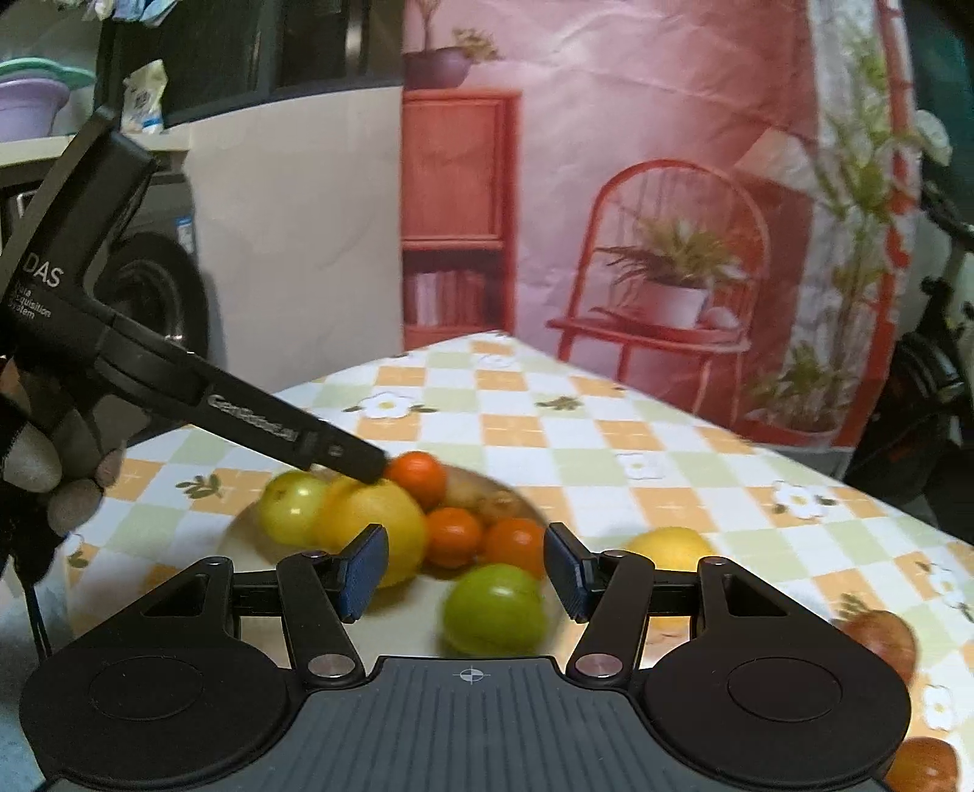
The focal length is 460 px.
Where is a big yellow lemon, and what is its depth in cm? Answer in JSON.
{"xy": [353, 504], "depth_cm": 21.5}
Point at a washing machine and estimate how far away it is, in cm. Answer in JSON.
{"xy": [150, 276], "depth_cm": 86.0}
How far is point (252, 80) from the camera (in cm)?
91.0
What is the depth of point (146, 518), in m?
0.27
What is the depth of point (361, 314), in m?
1.13
